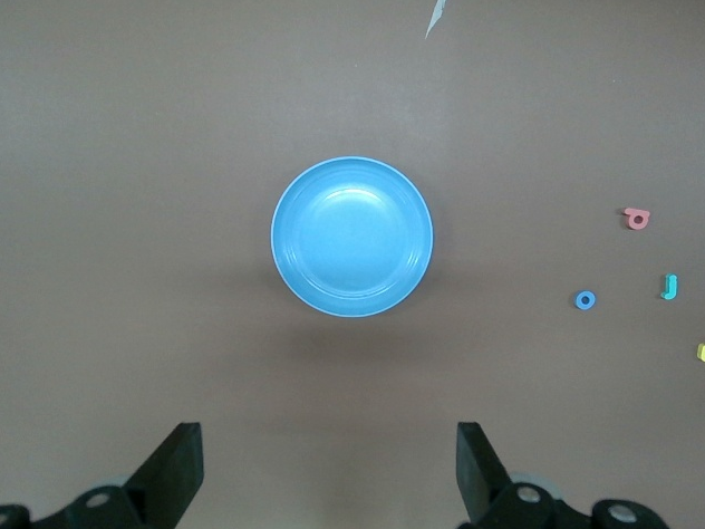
Checking: how far is pixel (559, 131) from my camera right now?
1. 269 millimeters
2. 524 millimeters
2
Along the viewing direction, how far away is pixel (370, 260)?
1. 274 millimeters
2. 548 millimeters
2
Tell me the distance from the viewpoint to pixel (206, 471).
1. 968 millimeters
2. 615 millimeters
3. 249 millimeters
4. 391 millimeters
2
What distance separates pixel (559, 387) from the camera?
1. 582 millimeters
2. 840 millimeters
1
If I'm looking through this camera, how far away is pixel (142, 167)?
1. 369 millimeters
2. 543 millimeters
3. 251 millimeters
2
How far away does pixel (501, 448) sit from the point where this was shot?
1. 286 millimeters
2. 599 millimeters
2
